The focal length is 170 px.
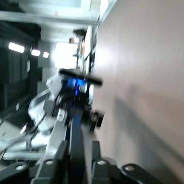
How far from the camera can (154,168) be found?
293 mm

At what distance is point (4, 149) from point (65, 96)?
1.374ft

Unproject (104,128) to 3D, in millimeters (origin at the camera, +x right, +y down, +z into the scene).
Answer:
(61, 181, 820)

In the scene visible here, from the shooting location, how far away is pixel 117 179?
0.353 feet

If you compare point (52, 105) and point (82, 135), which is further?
point (52, 105)

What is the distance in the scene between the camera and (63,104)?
33.7cm

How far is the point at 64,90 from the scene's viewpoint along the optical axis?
1.210 ft

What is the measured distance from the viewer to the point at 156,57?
0.302 m

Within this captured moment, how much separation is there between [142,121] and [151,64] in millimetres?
124

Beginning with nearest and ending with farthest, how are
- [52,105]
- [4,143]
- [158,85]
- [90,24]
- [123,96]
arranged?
1. [158,85]
2. [52,105]
3. [123,96]
4. [4,143]
5. [90,24]

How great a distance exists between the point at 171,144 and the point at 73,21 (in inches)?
49.28

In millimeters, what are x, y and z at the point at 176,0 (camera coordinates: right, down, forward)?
(128, -138, 243)

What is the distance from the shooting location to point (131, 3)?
17.91 inches

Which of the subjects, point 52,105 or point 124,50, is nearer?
point 52,105

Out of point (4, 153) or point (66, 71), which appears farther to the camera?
point (4, 153)

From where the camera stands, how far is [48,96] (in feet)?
1.281

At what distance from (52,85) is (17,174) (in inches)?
11.93

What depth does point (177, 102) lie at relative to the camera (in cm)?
23.4

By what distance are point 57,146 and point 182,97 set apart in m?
0.181

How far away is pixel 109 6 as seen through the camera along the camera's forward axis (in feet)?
2.631

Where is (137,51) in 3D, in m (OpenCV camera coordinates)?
(0.111, -0.100, 0.401)

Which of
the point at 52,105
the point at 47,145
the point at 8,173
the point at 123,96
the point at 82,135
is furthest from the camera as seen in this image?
the point at 123,96

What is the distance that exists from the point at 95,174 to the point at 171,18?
257 millimetres
